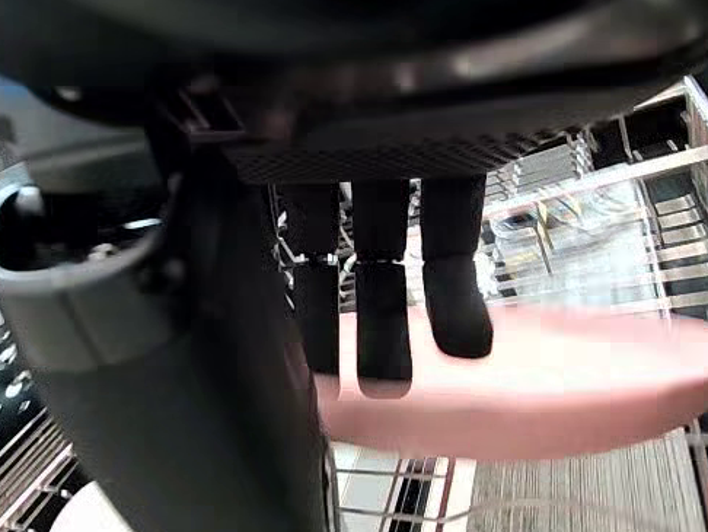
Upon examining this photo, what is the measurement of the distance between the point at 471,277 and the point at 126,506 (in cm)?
9.6

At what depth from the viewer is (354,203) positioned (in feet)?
0.389

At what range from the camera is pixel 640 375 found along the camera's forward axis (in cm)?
11.1

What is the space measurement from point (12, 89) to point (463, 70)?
4.8 centimetres

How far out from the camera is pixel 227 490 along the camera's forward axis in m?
0.062

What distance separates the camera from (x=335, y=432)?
0.113 meters

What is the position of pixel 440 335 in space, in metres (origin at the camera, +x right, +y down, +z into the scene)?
(0.023, 0.019, 0.118)

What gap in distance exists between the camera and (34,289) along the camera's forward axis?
1.74 inches

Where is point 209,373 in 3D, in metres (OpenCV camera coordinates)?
(-0.018, 0.013, 0.054)

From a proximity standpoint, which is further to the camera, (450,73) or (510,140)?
(510,140)

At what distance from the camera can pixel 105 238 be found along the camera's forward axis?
0.161 feet

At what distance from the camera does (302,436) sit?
0.071 meters

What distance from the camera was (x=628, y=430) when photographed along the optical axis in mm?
107

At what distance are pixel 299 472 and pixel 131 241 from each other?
0.150 feet

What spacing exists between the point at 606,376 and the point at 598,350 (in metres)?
0.020

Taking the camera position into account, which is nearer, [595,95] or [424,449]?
[595,95]

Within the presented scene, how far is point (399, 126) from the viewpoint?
0.059 meters

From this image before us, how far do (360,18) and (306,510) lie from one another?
7.3 centimetres

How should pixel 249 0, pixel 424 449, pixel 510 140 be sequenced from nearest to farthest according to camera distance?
pixel 249 0, pixel 510 140, pixel 424 449

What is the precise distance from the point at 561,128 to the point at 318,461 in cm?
6.7

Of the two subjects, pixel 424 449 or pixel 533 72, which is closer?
pixel 533 72

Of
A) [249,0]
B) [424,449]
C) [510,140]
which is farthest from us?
[424,449]

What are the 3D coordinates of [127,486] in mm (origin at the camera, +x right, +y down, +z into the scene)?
(-32, 31, 59)
